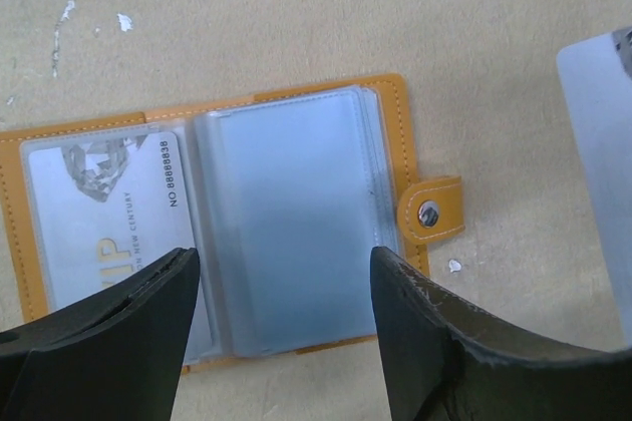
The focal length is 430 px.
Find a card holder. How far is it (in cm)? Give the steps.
Position in the image: (262, 179)
Edge pixels: (14, 263), (460, 195)
Apparent size = sqrt((460 - 14)**2 + (263 - 195)**2) = 451 px
Actual size ~ 17.4 cm
Depth = focal length * actual size / apparent size = 430 * 17.4 / 451 = 16.6 cm
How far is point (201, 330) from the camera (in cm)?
16.4
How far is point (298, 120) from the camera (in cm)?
16.2
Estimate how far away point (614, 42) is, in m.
0.10
